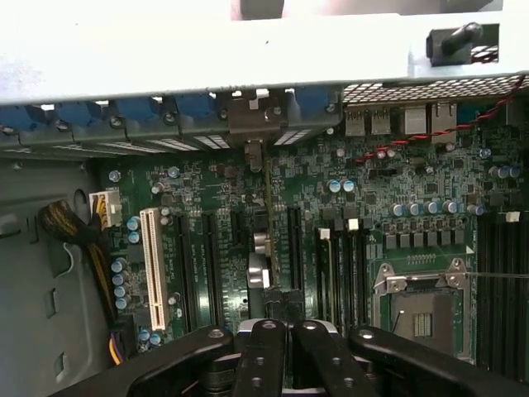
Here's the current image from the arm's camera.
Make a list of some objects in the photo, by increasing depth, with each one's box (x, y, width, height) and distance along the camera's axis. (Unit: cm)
1. black yellow cable bundle: [38, 196, 79, 130], 16.5 cm
2. white power connector: [89, 189, 33, 38], 21.3 cm
3. white expansion slot: [140, 208, 29, 122], 22.2 cm
4. blue capacitor: [126, 216, 15, 16], 22.8 cm
5. blue capacitor: [128, 232, 13, 12], 22.8 cm
6. black memory slot: [202, 211, 22, 115], 23.0 cm
7. blue capacitor: [327, 179, 14, 15], 23.1 cm
8. blue capacitor: [111, 257, 17, 16], 23.1 cm
9. blue capacitor: [115, 298, 13, 12], 23.3 cm
10. black memory slot: [342, 232, 13, 96], 23.4 cm
11. black memory slot: [287, 206, 17, 85], 23.5 cm
12. black memory slot: [174, 214, 24, 118], 23.5 cm
13. blue capacitor: [138, 328, 12, 14], 23.6 cm
14. blue capacitor: [150, 333, 11, 13], 23.7 cm
15. black memory slot: [355, 223, 14, 102], 24.2 cm
16. black memory slot: [476, 215, 17, 154], 24.2 cm
17. green circuit board: [98, 122, 425, 240], 24.2 cm
18. black memory slot: [500, 222, 18, 157], 24.6 cm
19. black memory slot: [513, 221, 16, 160], 24.9 cm
20. black memory slot: [490, 222, 15, 152], 25.5 cm

